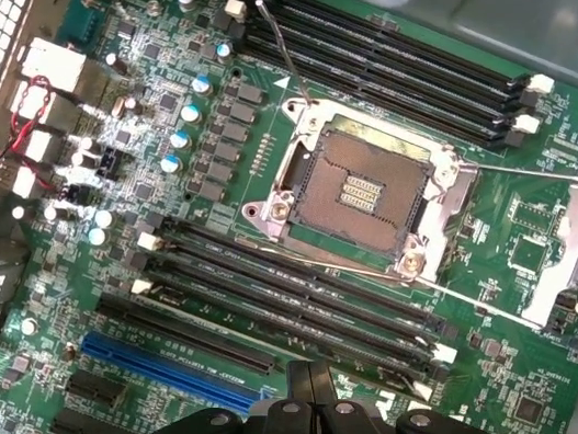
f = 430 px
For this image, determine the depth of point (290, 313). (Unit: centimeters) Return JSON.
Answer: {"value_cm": 21.3}
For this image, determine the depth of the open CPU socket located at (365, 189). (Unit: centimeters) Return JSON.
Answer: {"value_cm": 22.0}
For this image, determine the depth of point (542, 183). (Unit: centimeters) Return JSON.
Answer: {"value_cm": 22.5}
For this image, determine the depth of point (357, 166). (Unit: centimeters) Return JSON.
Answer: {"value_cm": 21.7}
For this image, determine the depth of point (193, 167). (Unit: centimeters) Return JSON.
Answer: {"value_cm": 21.6}
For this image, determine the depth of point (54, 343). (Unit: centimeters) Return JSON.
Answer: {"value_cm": 21.3}
